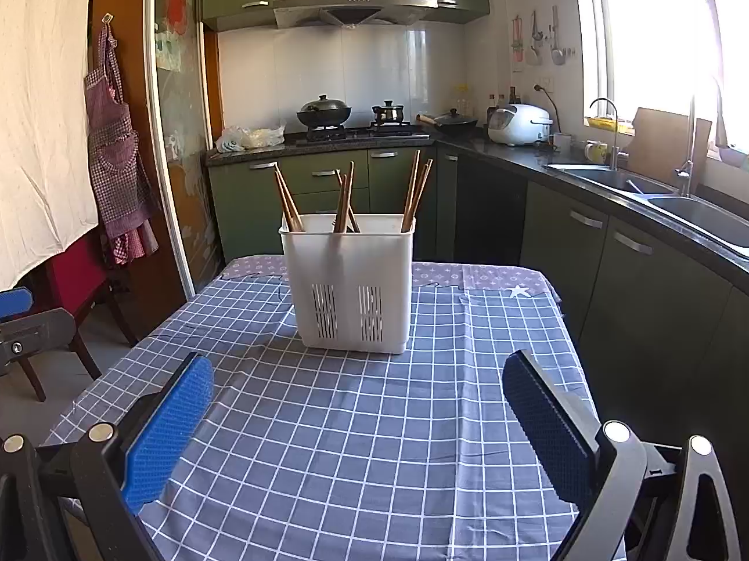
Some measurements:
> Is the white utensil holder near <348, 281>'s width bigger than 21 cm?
no
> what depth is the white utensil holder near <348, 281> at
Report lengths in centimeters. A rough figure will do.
Estimated at 38 cm.
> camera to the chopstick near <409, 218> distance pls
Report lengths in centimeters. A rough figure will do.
It's about 38 cm away.
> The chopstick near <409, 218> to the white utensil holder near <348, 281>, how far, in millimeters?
They're about 94 mm apart.
